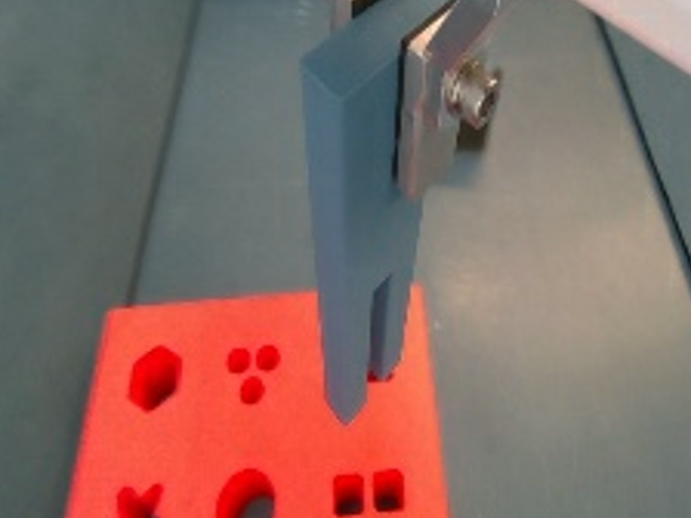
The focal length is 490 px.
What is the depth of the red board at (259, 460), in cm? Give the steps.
Real size ~ 22.8 cm
Opposite edges: (78, 460), (439, 460)
Size in pixels = 439 - 78 = 361 px
Distance = focal length * real size / size in pixels = 490 * 22.8 / 361 = 30.9 cm
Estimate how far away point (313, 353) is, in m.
0.338
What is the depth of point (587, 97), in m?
0.527
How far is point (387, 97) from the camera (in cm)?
12.4
